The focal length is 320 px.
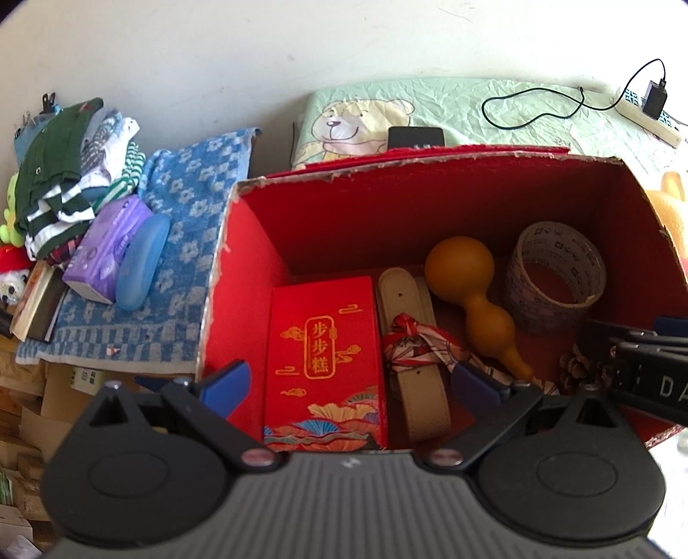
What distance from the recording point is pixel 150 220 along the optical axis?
15.37 inches

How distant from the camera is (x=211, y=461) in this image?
0.054m

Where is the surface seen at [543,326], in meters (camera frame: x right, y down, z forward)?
(0.153, 0.033, 0.225)

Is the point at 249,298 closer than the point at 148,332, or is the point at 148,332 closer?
the point at 249,298

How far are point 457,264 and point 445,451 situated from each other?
18.9cm

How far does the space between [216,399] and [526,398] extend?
0.343 feet

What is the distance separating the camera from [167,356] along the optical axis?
310 mm

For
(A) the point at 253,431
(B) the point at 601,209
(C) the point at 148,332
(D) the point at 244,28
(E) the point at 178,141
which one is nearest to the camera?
(A) the point at 253,431

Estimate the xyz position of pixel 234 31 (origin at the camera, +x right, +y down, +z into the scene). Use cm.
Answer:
(-20.2, -43.1, 38.4)

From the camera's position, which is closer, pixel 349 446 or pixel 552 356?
pixel 349 446

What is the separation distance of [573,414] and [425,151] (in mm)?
171

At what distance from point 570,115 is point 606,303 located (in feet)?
1.220

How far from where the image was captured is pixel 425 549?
35 mm

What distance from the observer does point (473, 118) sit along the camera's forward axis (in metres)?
0.401

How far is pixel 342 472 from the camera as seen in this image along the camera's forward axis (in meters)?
0.055

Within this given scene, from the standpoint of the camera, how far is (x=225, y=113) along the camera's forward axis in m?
0.538

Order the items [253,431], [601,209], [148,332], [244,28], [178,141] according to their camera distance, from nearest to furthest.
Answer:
[253,431], [601,209], [148,332], [244,28], [178,141]

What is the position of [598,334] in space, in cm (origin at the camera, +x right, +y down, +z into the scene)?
(11.5, 2.3, 11.7)

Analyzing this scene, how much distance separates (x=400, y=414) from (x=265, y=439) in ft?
0.332

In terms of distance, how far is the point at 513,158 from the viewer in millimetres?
180

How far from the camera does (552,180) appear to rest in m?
0.194

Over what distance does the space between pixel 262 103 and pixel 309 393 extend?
551 mm

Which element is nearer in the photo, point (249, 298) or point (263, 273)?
point (249, 298)
